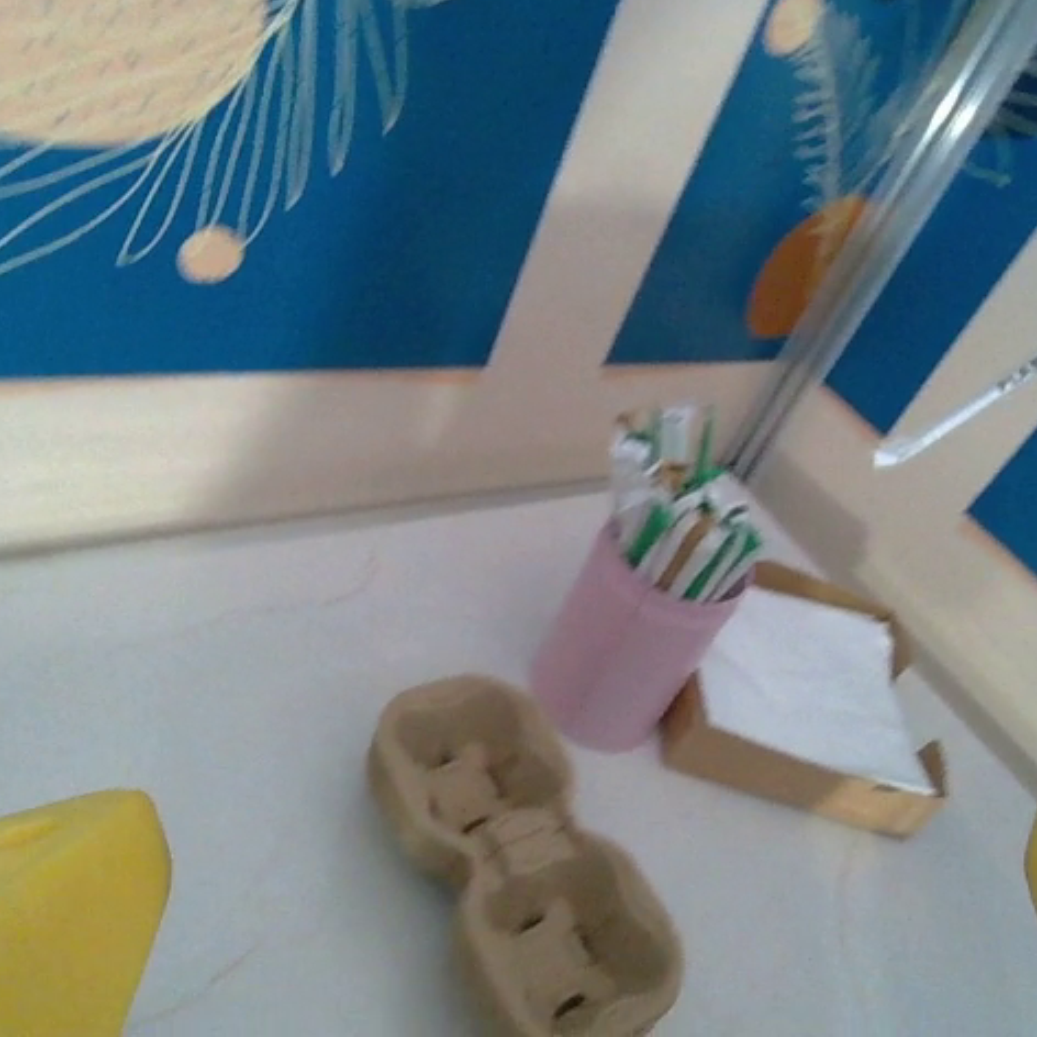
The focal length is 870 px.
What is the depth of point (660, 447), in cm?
52.0
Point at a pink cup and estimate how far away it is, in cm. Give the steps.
Location: (627, 642)
Opposite edges: (559, 618), (682, 682)
Span in pixels = √((682 − 559)² + (682 − 618)²) = 139 px
True span ≈ 9.4 cm
Distance from the camera = focal length × true span / span in pixels = 870 × 9.4 / 139 = 58.8 cm
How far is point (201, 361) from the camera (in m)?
0.558
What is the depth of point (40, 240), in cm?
45.6
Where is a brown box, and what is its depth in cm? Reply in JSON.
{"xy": [699, 750], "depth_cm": 61.3}
